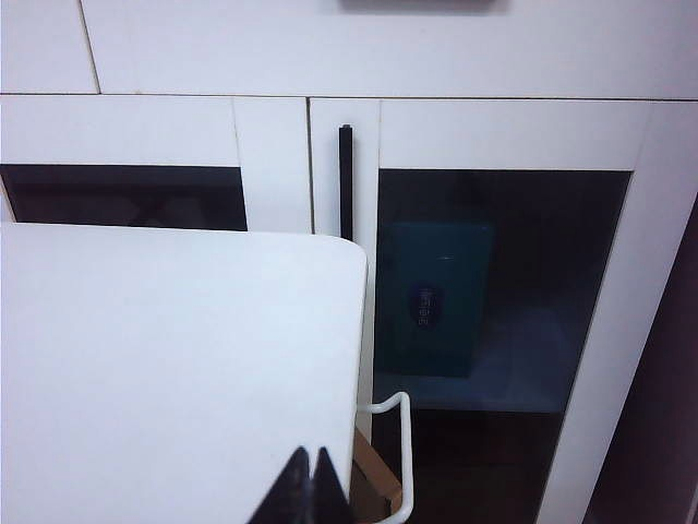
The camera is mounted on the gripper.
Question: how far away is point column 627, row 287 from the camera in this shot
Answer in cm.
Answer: That's 57.1 cm.

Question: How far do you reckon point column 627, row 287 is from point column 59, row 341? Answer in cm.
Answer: Best guess: 56.2 cm.

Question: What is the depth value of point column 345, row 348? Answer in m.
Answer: It's 0.327 m away.

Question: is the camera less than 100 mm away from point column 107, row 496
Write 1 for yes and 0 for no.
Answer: 0

